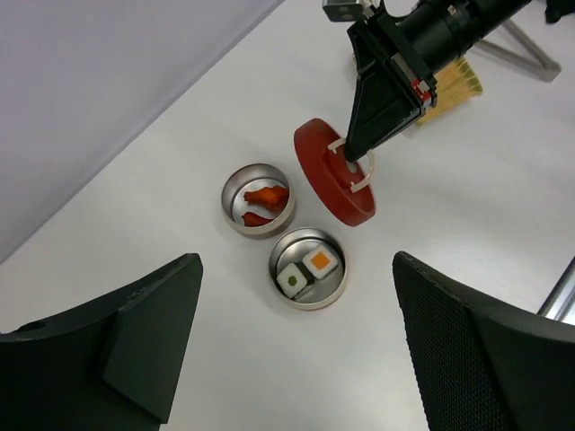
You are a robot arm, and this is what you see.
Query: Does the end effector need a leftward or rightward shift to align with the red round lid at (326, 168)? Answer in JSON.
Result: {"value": "right"}
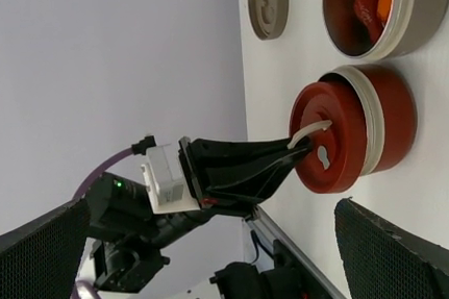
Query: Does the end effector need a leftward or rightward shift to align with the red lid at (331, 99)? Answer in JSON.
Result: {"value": "right"}
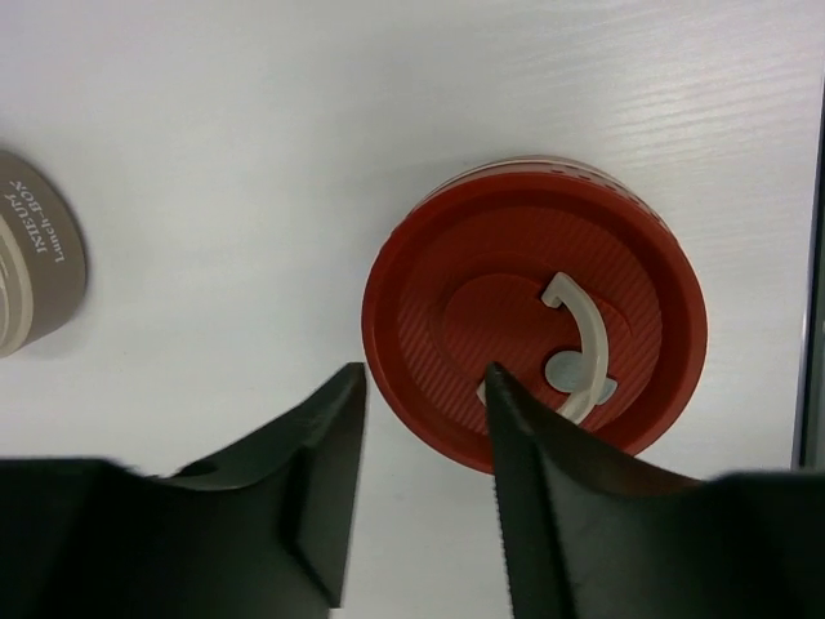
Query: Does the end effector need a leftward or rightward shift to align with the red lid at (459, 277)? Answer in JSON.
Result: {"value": "right"}
